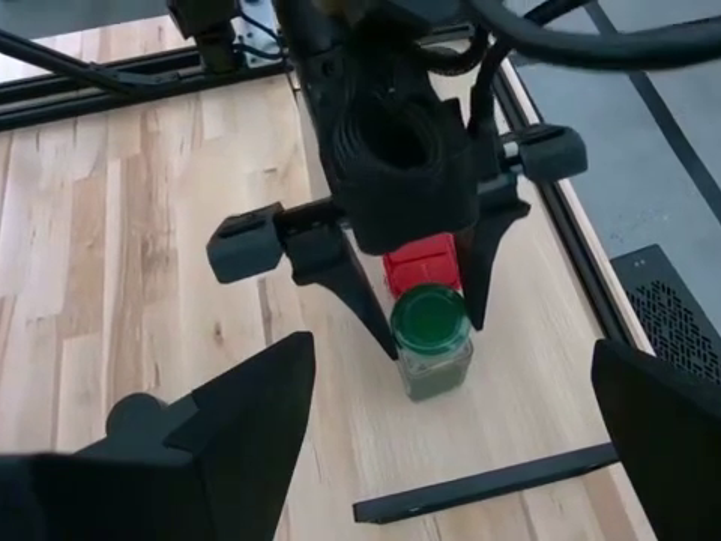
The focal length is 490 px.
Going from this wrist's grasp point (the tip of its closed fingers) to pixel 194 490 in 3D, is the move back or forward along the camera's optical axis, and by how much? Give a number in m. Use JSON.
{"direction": "back", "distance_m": 0.047}

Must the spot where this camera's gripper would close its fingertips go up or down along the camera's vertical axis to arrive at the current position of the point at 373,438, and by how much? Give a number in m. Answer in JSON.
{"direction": "down", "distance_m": 0.099}

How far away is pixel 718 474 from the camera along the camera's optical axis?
0.211 ft

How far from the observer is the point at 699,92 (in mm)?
1711

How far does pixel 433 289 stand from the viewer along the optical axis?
0.276 m

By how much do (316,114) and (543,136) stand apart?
0.106 metres

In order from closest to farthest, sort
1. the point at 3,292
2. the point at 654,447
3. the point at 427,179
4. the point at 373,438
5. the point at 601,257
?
the point at 654,447
the point at 427,179
the point at 373,438
the point at 601,257
the point at 3,292

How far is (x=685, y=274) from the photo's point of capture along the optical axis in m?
1.389

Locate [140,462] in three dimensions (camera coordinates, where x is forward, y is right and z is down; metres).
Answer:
(0.055, -0.024, 0.021)

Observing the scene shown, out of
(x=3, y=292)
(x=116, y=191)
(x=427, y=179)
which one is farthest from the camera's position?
(x=116, y=191)

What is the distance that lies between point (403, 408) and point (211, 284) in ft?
1.059

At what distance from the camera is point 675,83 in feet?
5.735

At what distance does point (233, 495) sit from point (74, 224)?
0.678m

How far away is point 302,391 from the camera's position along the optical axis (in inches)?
3.84

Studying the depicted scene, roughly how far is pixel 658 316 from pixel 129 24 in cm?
99.3

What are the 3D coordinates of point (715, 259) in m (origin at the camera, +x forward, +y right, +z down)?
(1.399, 1.102, -0.035)

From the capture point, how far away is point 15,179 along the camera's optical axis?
2.285 ft

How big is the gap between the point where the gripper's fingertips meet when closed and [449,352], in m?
0.162

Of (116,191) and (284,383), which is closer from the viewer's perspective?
(284,383)

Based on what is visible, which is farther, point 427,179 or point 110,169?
point 110,169

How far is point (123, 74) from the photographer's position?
71.4 centimetres

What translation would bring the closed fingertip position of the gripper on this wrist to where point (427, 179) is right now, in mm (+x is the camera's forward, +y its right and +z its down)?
(67, 3, -52)

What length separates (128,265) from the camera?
2.015 feet

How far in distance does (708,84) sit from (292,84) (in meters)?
1.794

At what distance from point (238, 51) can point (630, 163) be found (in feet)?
4.655

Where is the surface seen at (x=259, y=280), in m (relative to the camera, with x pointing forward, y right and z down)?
(0.584, -0.117, 0.012)

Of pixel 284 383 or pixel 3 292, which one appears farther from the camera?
pixel 3 292
